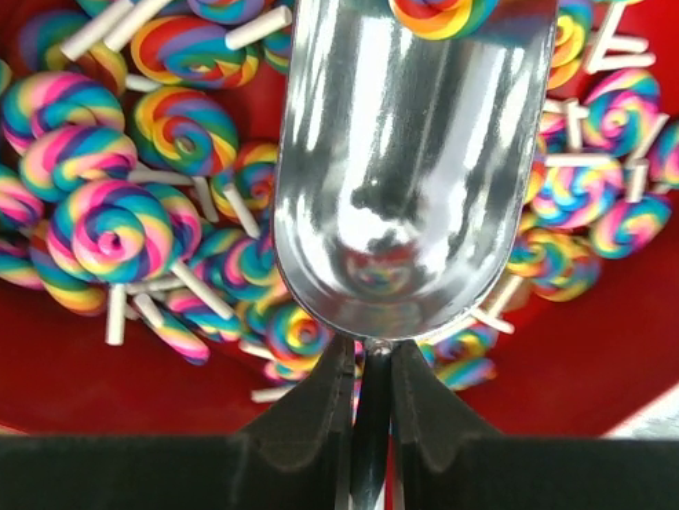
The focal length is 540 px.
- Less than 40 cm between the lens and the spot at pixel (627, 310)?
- yep
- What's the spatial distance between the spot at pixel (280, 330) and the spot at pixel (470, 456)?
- 13.4 cm
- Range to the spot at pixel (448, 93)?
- 11.4 cm
